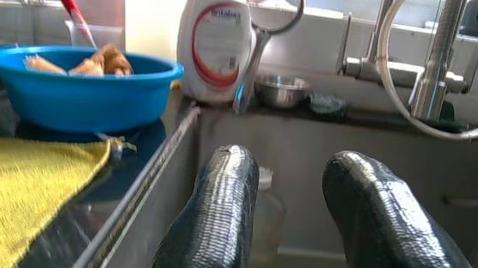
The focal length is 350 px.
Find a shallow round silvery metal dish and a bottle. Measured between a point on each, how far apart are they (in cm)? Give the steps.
Shallow round silvery metal dish: at (277, 91), depth: about 46.2 cm
Bottle: at (213, 45), depth: about 43.4 cm
Difference in the image plane: about 9.5 cm
Depth difference = 46.2 - 43.4 = 2.8 cm
Distance = sqrt(difference in the image plane^2 + depth difference^2) = sqrt(9.5^2 + 2.8^2) = 9.9 cm
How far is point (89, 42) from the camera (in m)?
0.441
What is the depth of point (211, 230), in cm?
6.2
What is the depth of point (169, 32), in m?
0.445
